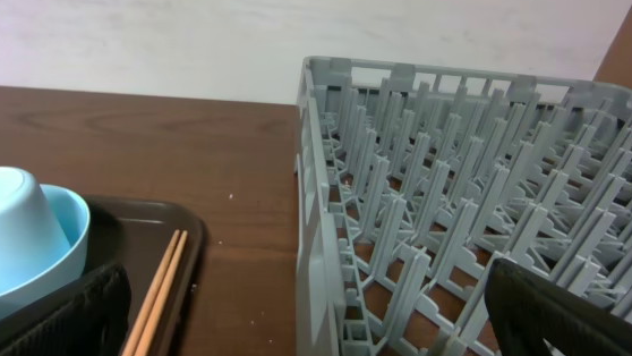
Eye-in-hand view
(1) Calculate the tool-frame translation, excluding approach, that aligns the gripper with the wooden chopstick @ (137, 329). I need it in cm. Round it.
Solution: Aligning the claw with the wooden chopstick @ (137, 329) in the gripper frame takes 11 centimeters to the left and 13 centimeters down.
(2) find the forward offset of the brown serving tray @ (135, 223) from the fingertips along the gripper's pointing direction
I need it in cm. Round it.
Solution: The remaining forward travel before the fingers are even with the brown serving tray @ (135, 223) is 21 centimeters.
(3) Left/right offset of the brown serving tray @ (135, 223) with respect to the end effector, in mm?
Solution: To line the gripper up with the brown serving tray @ (135, 223), it needs to move 154 millimeters to the left.
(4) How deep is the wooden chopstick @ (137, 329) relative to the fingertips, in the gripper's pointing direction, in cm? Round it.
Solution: Ignoring sideways offset, the wooden chopstick @ (137, 329) is ahead of the fingertips along the gripper's axis by 10 centimeters.
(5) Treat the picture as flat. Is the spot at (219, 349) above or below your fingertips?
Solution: In the picture, the spot at (219, 349) is below the fingertips.
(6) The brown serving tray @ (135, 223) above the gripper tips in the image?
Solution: Yes.
